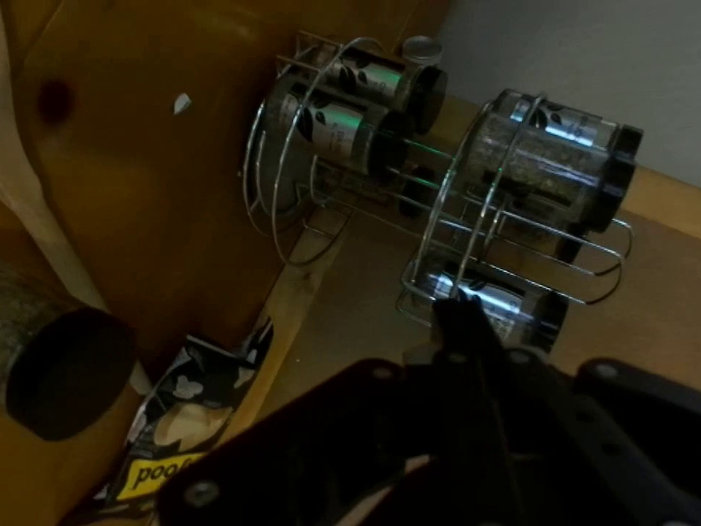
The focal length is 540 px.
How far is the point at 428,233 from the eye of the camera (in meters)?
0.329

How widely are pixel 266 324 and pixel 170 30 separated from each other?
244 millimetres

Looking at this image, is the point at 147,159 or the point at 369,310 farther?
the point at 369,310

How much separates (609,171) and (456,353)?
0.211m

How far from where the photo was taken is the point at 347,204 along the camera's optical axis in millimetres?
464

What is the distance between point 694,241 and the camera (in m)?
0.450

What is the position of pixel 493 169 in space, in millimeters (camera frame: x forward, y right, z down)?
(305, 82, -54)

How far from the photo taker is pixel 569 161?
0.295m

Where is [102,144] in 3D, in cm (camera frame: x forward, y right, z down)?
(26.2, -11.9, -5.7)

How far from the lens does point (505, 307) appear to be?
0.321 meters

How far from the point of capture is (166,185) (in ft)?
1.028

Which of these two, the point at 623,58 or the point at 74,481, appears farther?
the point at 623,58

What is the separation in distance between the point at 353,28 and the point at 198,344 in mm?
279

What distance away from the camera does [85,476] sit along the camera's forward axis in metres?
0.358

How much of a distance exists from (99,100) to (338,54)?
160 millimetres

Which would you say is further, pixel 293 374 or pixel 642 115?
pixel 642 115

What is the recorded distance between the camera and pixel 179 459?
1.223 feet

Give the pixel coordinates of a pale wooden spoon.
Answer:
(23, 194)
